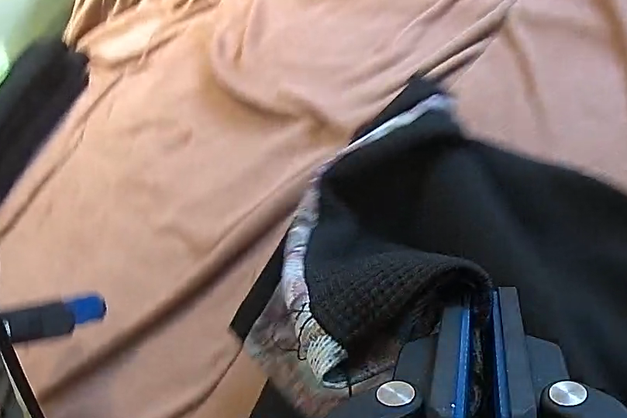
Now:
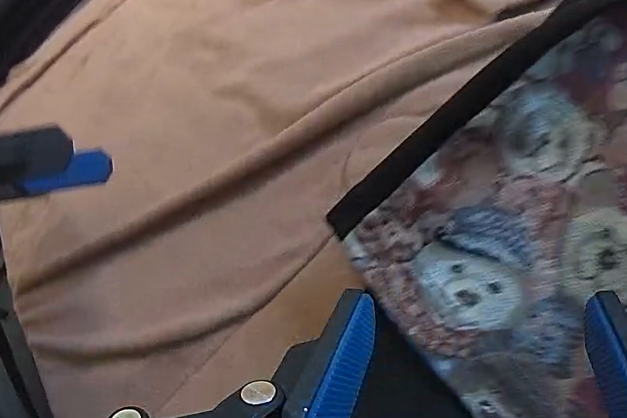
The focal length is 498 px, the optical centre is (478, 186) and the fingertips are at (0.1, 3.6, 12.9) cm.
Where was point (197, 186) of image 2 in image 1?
[150, 309]
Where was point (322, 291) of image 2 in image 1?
[249, 380]
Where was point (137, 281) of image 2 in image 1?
[124, 384]
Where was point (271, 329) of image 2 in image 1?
[217, 413]
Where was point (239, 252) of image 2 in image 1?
[187, 356]
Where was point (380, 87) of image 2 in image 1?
[269, 214]
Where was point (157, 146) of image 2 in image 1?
[117, 280]
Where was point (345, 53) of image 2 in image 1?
[245, 186]
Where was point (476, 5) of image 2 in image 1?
[337, 128]
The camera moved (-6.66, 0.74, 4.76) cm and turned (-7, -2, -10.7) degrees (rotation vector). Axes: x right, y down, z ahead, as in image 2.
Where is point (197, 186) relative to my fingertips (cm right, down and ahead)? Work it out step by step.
Match in image 1: (150, 309)
Lens distortion: too large to triangulate
Estimated depth ≈ 23.9 cm
Right of the camera ≈ -15.3 cm
Down from the camera ≈ 0.0 cm
Offset = (right, down, depth) - fingertips = (-15.3, 0.0, 23.9) - (0.1, 3.6, 12.9) = (-15.4, -3.6, 11.0) cm
Would closing now pinch that exact spot? no
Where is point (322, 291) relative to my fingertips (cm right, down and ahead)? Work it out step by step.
Match in image 1: (249, 380)
Lens distortion: too large to triangulate
Estimated depth ≈ 21.0 cm
Right of the camera ≈ -6.9 cm
Down from the camera ≈ 4.6 cm
Offset = (right, down, depth) - fingertips = (-6.9, 4.6, 21.0) - (0.1, 3.6, 12.9) = (-7.0, 1.0, 8.1) cm
Would closing now pinch that exact spot? no
